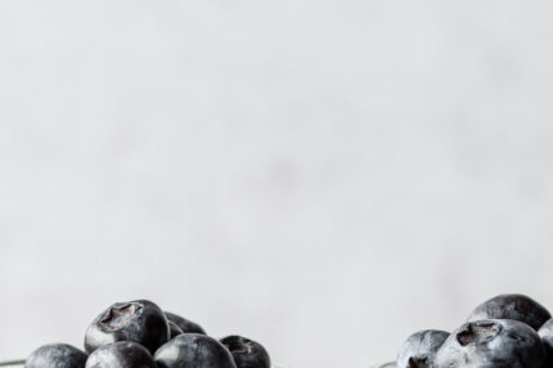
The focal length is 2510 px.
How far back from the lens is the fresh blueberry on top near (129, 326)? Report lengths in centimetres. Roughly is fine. 48 cm
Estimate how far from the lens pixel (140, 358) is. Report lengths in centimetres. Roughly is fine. 46 cm
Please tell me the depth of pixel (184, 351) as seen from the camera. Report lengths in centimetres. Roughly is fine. 47 cm
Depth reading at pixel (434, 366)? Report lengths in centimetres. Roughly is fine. 48 cm
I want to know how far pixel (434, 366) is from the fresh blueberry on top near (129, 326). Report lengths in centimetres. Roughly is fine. 6 cm
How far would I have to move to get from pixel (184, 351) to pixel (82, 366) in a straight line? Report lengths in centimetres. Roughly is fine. 2 cm
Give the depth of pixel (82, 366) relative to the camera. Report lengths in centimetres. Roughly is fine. 48 cm
